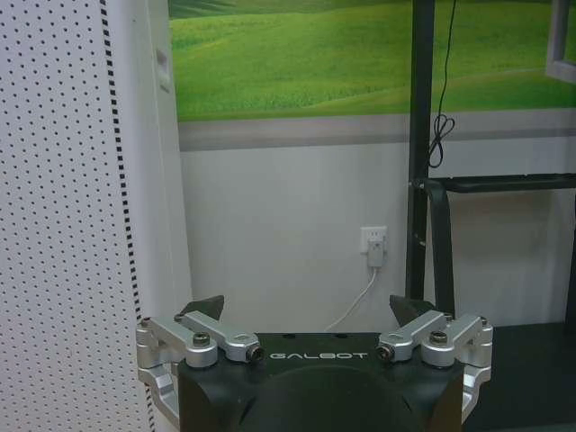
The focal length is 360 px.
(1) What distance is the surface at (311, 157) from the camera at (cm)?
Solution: 107.5 cm
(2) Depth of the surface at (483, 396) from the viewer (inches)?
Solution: 32.6 in
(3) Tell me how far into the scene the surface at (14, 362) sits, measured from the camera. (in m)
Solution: 0.598 m
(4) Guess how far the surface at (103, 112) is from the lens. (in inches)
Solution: 20.9 in
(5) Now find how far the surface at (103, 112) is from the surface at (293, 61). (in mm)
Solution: 643 mm
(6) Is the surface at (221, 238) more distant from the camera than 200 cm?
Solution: no
